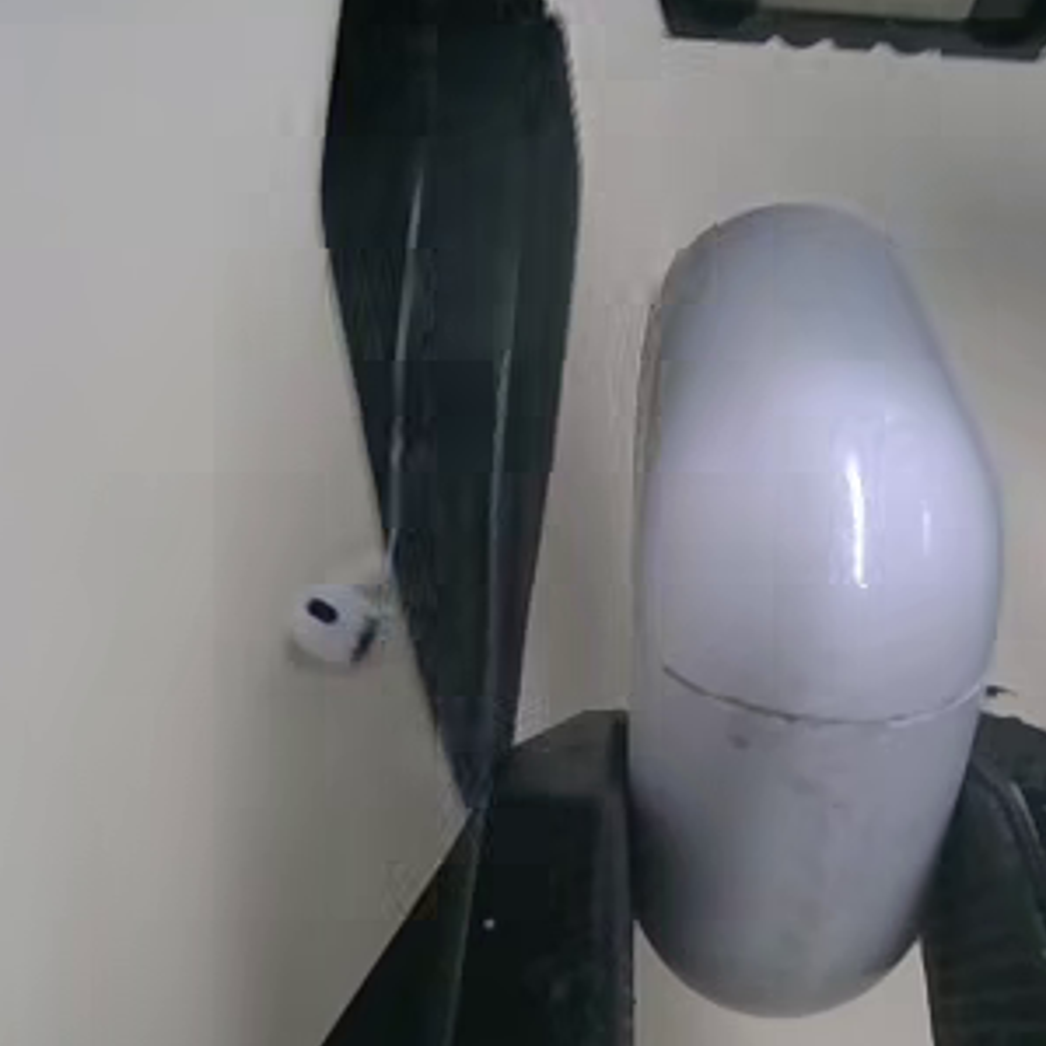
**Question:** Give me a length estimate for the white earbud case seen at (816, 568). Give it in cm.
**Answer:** Maybe 4.9 centimetres.

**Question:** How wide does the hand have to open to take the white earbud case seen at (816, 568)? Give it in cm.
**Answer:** Roughly 2.0 centimetres.

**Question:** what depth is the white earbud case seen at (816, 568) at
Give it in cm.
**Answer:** Close to 7.0 centimetres.

